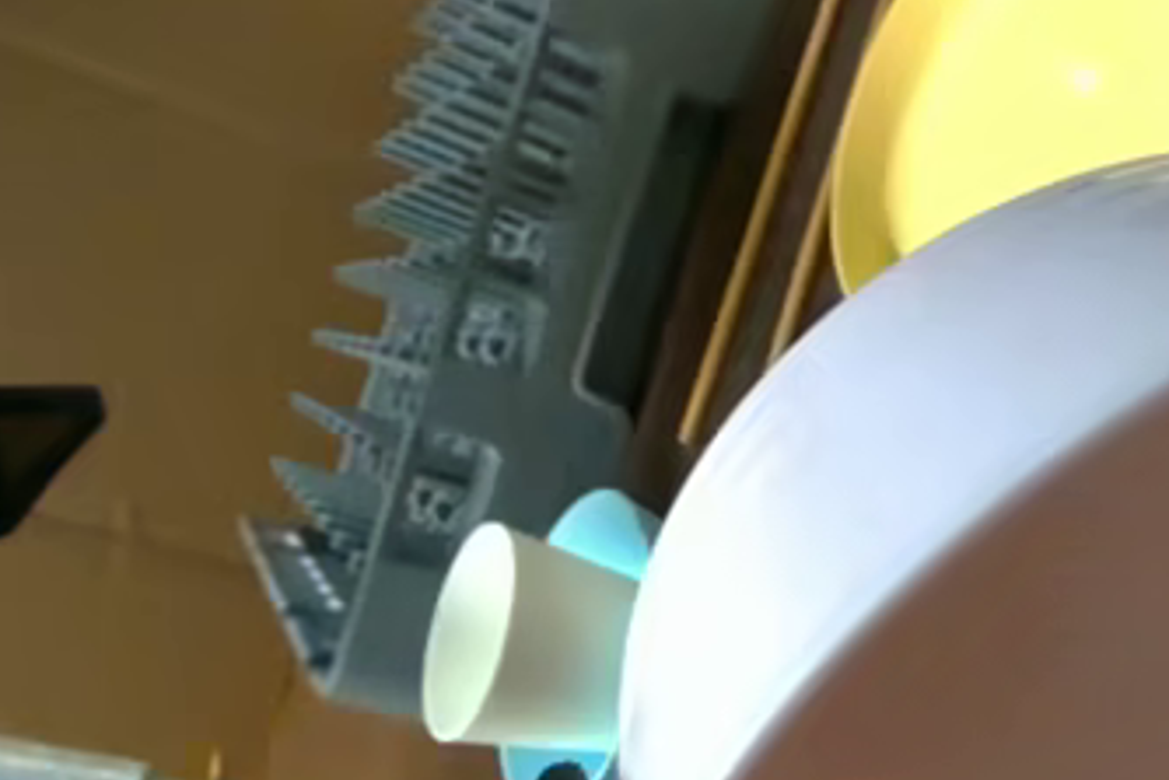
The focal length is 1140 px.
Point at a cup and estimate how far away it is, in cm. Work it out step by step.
Pixel: (530, 606)
Endpoints: (513, 743), (542, 542)
Size in the image = √((542 − 513)² + (743 − 542)²) = 203 px
Actual size ≈ 6.5 cm
Depth = focal length × actual size ÷ size in the image = 1140 × 6.5 ÷ 203 = 36.5 cm
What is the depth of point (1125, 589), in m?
0.129
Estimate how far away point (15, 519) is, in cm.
46.0
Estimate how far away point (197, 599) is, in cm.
103.6
